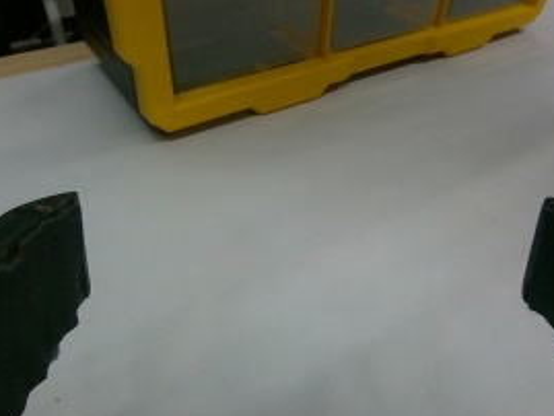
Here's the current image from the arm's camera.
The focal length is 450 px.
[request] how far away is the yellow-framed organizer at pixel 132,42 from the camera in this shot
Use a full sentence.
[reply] From the lens, the yellow-framed organizer at pixel 132,42 is about 9.0 inches away.
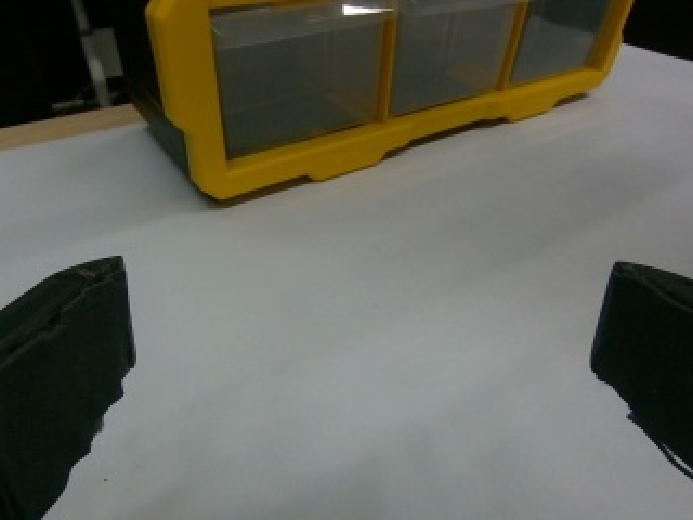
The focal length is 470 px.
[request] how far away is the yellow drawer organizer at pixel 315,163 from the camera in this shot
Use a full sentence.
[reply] From the lens, the yellow drawer organizer at pixel 315,163 is about 11.7 inches away.
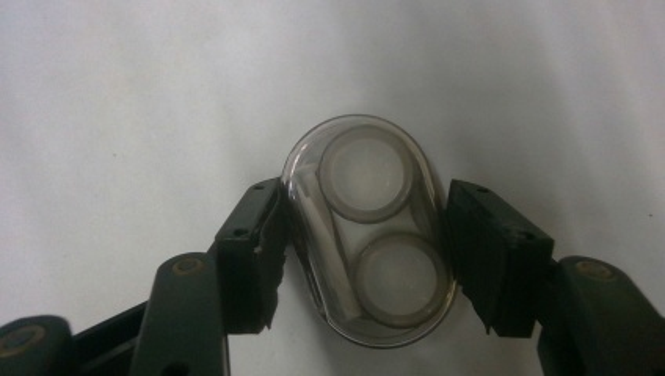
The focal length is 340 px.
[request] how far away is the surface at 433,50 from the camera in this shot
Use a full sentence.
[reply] From the lens, the surface at 433,50 is about 4.2 inches away.
